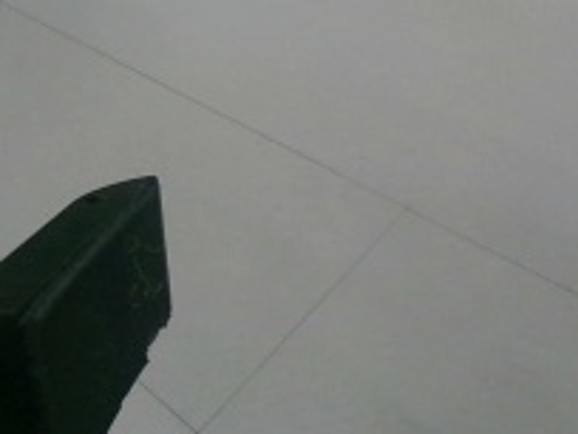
Q1. From where the camera stands, is the point at (406, 26) or the point at (330, 378) closer?
Options: the point at (330, 378) | the point at (406, 26)
A1. the point at (330, 378)

Q2. From this vantage point, how far off is the point at (196, 429)?
Options: 102.8 cm | 30.3 cm | 16.5 cm | 55.8 cm
A2. 16.5 cm

Q3. How far is the point at (406, 26) away from the point at (332, 268)?
Options: 13.5 cm | 6.6 cm | 1.6 cm | 3.2 cm
A3. 13.5 cm

Q4. Estimate depth: the point at (281, 429).
Options: 23.9 cm | 16.1 cm
A4. 16.1 cm

